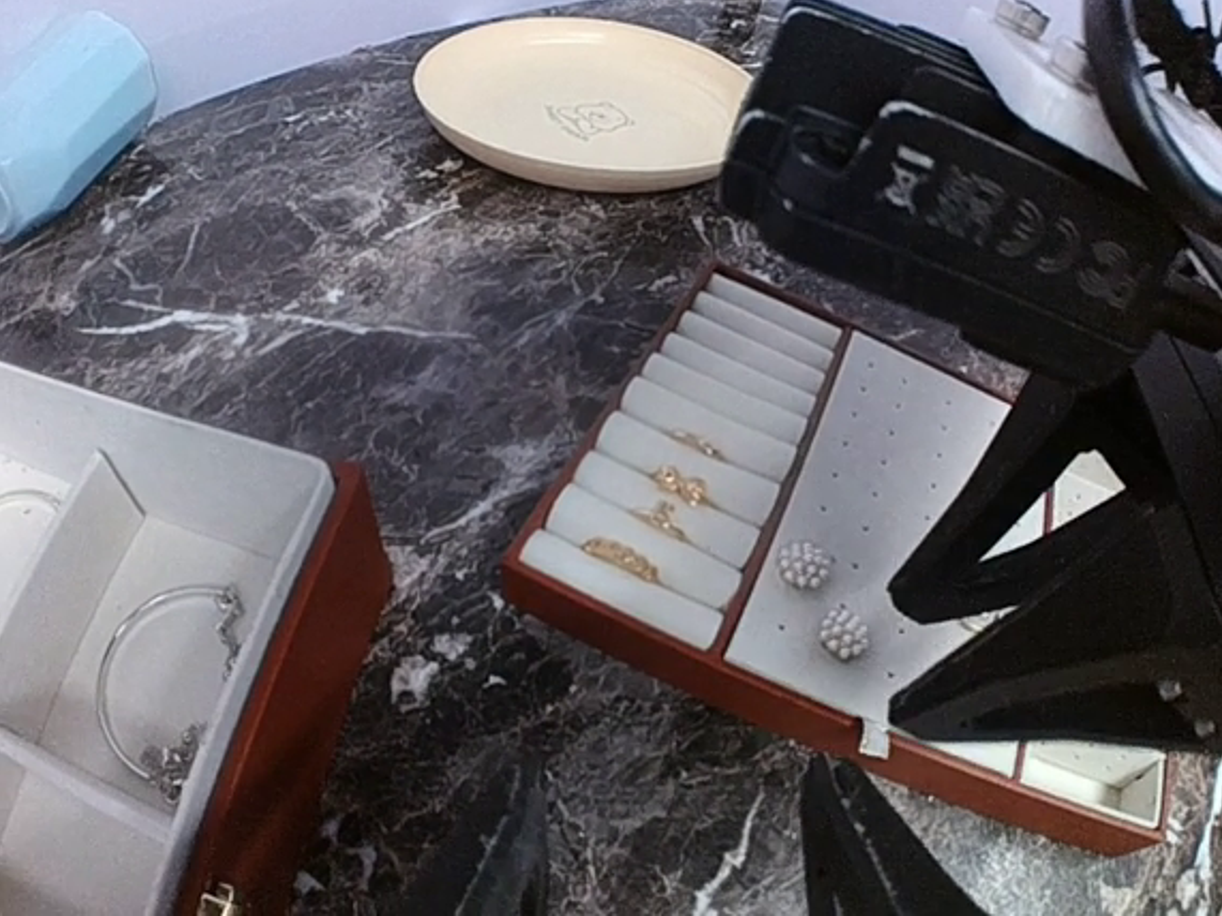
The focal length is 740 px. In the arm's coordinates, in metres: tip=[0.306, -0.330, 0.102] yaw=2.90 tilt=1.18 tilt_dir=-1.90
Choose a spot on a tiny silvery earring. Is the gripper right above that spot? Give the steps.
Tiny silvery earring: at (803, 563)
Going straight down, the gripper lands at: (607, 869)
Gap right in the picture ≈ 0.049 m
Gap up in the picture ≈ 0.078 m
Picture right, in the arm's axes = (cos(yaw), sin(yaw)) = (cos(2.90), sin(2.90)) = (-0.971, 0.239)
Picture up, in the arm's axes = (-sin(yaw), cos(yaw)) = (-0.239, -0.971)
Move = gap right × picture right + gap up × picture up = 0.049 × (-0.971, 0.239) + 0.078 × (-0.239, -0.971) = (-0.066, -0.064) m
Goal = tip + move = (0.306, -0.330) + (-0.066, -0.064) = (0.240, -0.394) m
Distance to move = √((-0.066)² + (-0.064)²) = 0.092 m
Lined up (within 0.02 m)? 0.092 ≥ 0.02, so no
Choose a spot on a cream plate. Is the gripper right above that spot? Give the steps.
Cream plate: at (581, 103)
Going straight down, the gripper lands at: (607, 869)
Gap right in the picture ≈ -0.034 m
Gap up in the picture ≈ 0.378 m
Picture right, in the arm's axes = (cos(yaw), sin(yaw)) = (cos(2.90), sin(2.90)) = (-0.971, 0.239)
Picture up, in the arm's axes = (-sin(yaw), cos(yaw)) = (-0.239, -0.971)
Move = gap right × picture right + gap up × picture up = -0.034 × (-0.971, 0.239) + 0.378 × (-0.239, -0.971) = (-0.057, -0.375) m
Goal = tip + move = (0.306, -0.330) + (-0.057, -0.375) = (0.249, -0.705) m
Distance to move = √((-0.057)² + (-0.375)²) = 0.379 m
Lined up (within 0.02 m)? 0.379 ≥ 0.02, so no
